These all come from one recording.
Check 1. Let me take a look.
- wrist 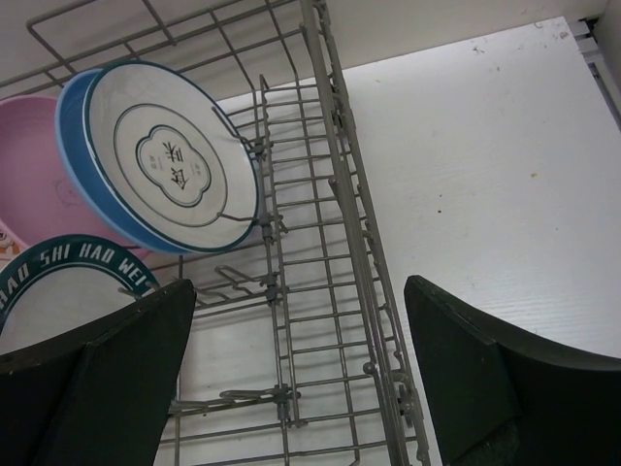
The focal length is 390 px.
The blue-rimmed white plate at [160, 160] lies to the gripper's left.
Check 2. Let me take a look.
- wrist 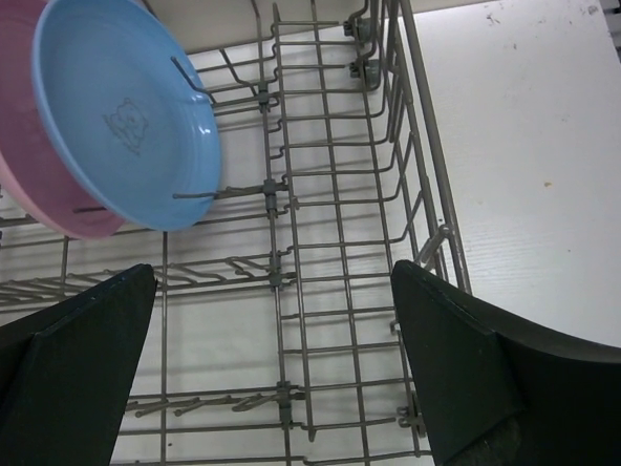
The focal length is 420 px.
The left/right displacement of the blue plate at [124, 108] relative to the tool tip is 12 cm to the left.
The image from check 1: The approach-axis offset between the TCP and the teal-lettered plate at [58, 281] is 9 cm.
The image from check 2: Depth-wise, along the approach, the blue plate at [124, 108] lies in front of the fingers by 19 cm.
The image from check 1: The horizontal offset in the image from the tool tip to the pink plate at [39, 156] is 25 cm to the left.
